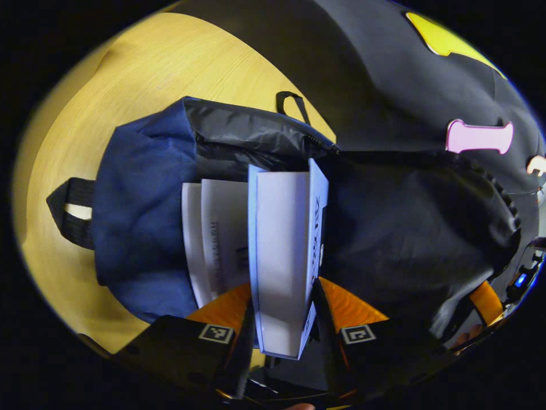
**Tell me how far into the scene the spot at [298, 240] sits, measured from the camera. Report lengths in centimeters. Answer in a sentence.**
The camera sees the spot at [298, 240] at a depth of 8.8cm.

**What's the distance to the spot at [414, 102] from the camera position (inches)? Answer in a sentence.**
The spot at [414, 102] is at a depth of 9.3in.

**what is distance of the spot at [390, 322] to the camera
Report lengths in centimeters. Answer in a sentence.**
From the lens, the spot at [390, 322] is about 5.4cm away.

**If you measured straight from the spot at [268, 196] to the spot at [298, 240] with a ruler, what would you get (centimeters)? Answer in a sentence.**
The 3D distance between the spot at [268, 196] and the spot at [298, 240] comes to 2.9cm.

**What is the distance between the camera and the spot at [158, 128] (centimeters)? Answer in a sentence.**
The camera sees the spot at [158, 128] at a depth of 11.8cm.

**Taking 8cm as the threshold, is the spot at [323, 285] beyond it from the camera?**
Yes.

